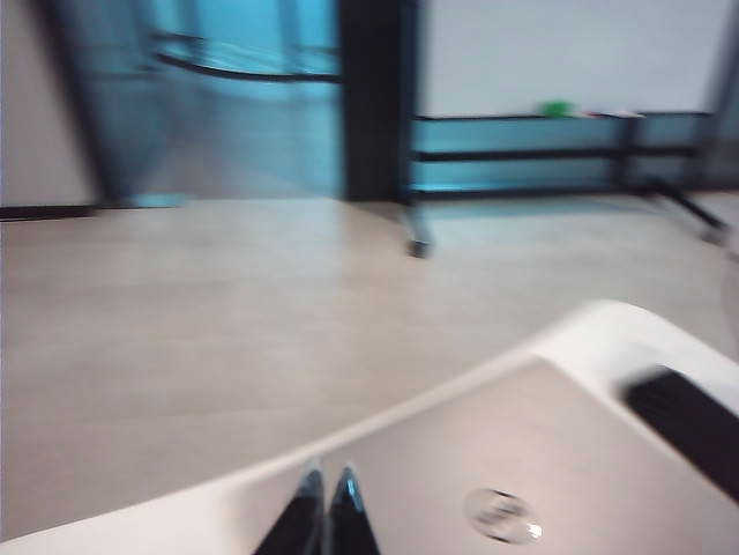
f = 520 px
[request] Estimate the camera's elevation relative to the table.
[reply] approx. 33.3 cm
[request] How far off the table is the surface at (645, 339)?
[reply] approx. 0.0 cm
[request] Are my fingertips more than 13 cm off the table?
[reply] yep
